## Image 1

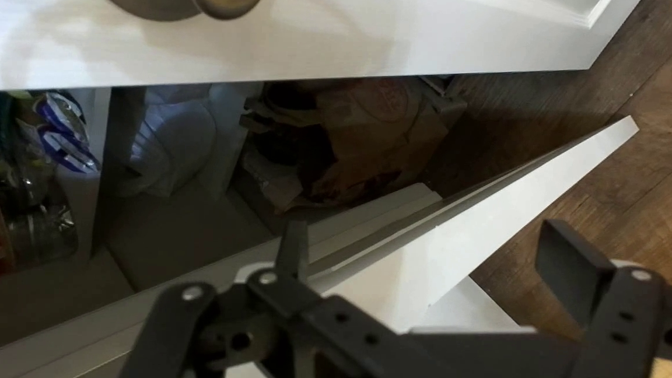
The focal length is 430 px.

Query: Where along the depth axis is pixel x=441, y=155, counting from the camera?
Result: Approximately 1157 millimetres.
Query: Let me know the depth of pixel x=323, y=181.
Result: Around 792 millimetres.
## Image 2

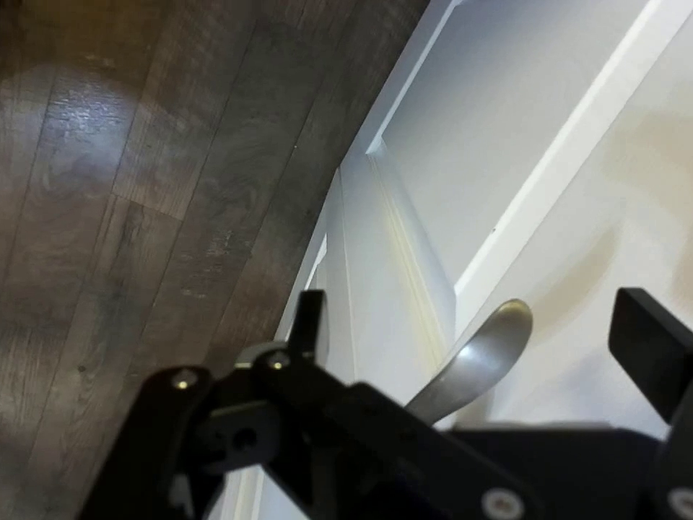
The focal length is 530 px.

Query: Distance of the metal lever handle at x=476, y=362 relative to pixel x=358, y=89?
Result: roughly 957 millimetres
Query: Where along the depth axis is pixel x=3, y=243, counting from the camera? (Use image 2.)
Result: 1180 millimetres, roughly.
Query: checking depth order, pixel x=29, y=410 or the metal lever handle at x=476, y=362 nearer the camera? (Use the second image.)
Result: The metal lever handle at x=476, y=362 is nearer the lens.
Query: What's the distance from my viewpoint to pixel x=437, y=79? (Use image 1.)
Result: About 1010 millimetres.
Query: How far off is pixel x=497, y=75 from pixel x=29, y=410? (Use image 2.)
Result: They're about 1377 millimetres apart.
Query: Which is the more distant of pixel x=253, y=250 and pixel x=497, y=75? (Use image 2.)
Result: Farther: pixel x=253, y=250
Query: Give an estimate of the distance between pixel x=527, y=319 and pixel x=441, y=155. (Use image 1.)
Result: The distance is about 485 millimetres.
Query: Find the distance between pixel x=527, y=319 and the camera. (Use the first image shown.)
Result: Estimated at 1100 millimetres.
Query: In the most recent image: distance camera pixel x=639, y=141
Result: The camera is 233 millimetres from pixel x=639, y=141.
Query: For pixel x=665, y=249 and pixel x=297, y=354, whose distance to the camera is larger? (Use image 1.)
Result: Pixel x=665, y=249 is deeper.
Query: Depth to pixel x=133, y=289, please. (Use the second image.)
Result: It's roughly 1230 millimetres from the lens.
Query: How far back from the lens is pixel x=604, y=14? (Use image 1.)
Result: Maybe 686 millimetres.
